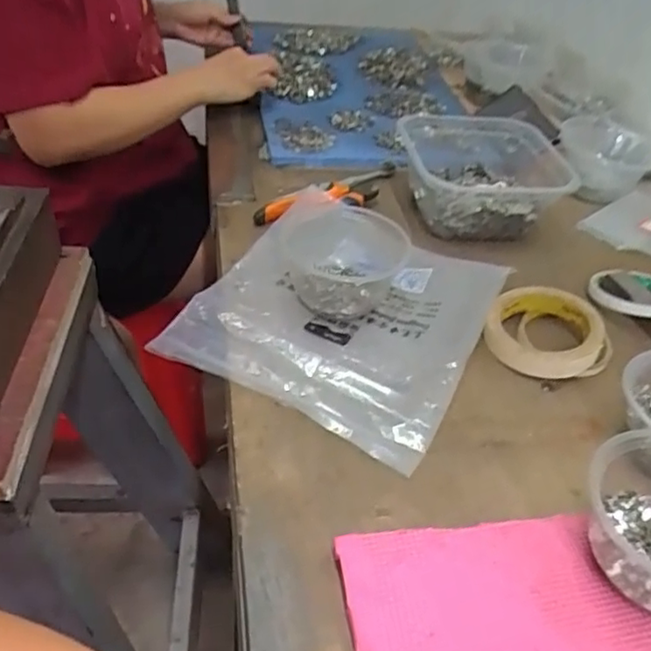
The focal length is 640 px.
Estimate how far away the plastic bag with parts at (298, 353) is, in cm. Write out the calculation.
Edge pixels: (188, 302), (440, 425)
Actual span ~ 25.3 cm
Span in pixels = sqrt((440 - 188)**2 + (425 - 302)**2) = 280 px
Depth = focal length * actual span / span in pixels = 640 * 25.3 / 280 = 57.8 cm
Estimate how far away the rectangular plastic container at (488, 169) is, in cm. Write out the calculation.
Edge pixels: (409, 177), (579, 177)
Actual span ~ 20.0 cm
Span in pixels = 579 - 409 = 170 px
Depth = focal length * actual span / span in pixels = 640 * 20.0 / 170 = 75.3 cm
